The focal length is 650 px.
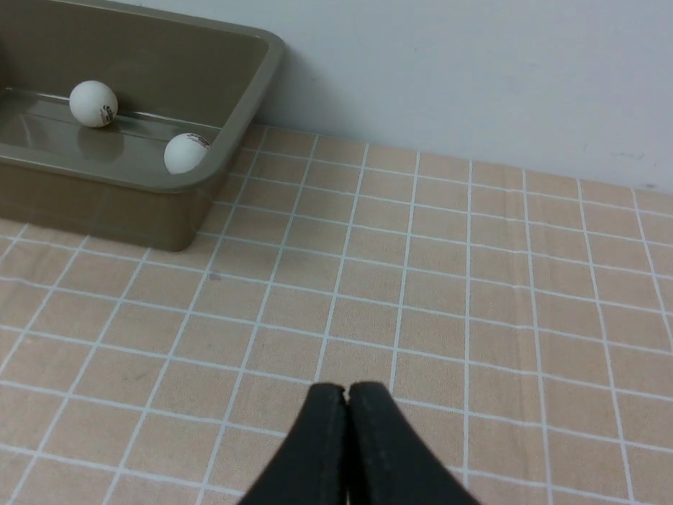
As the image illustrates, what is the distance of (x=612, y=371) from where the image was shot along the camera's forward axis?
0.44 m

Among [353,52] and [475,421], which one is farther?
[353,52]

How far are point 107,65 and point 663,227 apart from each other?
0.51 m

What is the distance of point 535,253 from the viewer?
52.1cm

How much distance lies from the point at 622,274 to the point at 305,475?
0.48 m

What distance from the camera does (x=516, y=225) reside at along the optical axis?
54.3 cm

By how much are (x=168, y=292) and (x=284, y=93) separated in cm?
23.6

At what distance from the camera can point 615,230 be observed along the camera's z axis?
0.55 m

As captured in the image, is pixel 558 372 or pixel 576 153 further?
pixel 576 153

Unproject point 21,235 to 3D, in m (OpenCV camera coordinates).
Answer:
(-0.234, -0.012, 0.484)

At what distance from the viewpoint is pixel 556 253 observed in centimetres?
52.2

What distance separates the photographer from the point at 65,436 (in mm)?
371

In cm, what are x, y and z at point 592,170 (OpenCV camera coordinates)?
(23.0, -7.4, 59.5)

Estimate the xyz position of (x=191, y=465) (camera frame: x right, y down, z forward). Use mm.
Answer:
(-81, 119, 365)

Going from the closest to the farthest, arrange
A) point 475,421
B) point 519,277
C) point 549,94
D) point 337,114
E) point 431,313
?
point 475,421, point 431,313, point 519,277, point 549,94, point 337,114

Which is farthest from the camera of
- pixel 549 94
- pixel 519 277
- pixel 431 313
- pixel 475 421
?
pixel 549 94

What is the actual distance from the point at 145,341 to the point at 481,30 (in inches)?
13.83

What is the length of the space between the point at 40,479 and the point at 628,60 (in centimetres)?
50.6

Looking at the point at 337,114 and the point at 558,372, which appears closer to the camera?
the point at 558,372

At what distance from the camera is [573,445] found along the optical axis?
39.6cm

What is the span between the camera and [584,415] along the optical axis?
1.354 ft

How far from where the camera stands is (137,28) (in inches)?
22.23

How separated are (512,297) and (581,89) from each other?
193mm
